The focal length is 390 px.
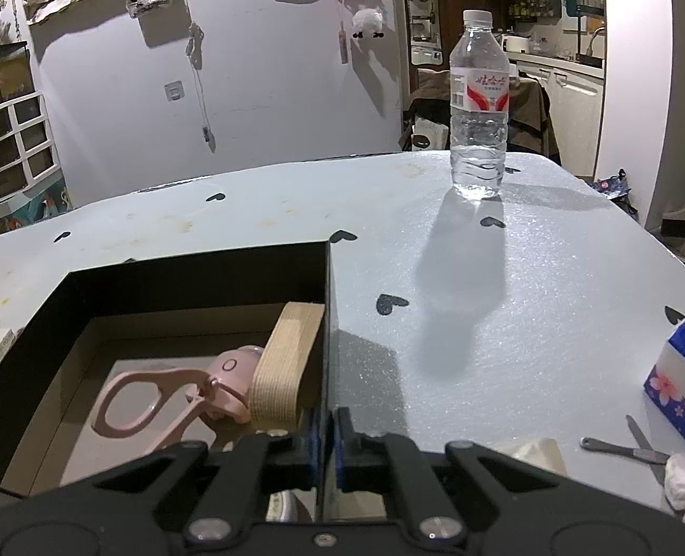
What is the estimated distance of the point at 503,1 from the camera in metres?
2.459

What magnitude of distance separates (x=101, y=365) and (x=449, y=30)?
3362 millimetres

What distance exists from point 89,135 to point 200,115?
1.271ft

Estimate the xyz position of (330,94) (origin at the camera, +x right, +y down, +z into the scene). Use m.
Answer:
(-0.032, -0.537, 1.063)

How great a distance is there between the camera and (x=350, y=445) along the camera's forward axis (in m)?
0.087

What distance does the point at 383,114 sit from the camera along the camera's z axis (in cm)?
111.1

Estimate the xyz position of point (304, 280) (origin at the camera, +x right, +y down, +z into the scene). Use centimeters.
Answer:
(-2.4, 0.1, 24.7)

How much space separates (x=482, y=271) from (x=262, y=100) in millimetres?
965

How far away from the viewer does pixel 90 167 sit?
42.33 inches

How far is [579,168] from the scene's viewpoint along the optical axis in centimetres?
170.1

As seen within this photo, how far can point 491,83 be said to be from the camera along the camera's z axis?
0.370 meters

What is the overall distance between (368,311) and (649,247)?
1.097 ft

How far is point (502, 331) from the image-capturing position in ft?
0.836

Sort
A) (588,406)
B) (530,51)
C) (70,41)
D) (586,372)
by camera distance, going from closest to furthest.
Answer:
(588,406) → (586,372) → (70,41) → (530,51)

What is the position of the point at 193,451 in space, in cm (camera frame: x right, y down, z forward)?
(-3.2, 3.7, 7.4)

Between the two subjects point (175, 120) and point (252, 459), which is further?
point (175, 120)

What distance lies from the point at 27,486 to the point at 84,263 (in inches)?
12.18

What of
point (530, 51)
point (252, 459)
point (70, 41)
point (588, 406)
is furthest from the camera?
point (530, 51)

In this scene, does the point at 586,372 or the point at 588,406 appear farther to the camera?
the point at 586,372

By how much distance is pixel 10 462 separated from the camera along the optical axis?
14.6 centimetres

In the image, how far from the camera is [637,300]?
270 millimetres

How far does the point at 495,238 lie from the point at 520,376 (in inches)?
6.94
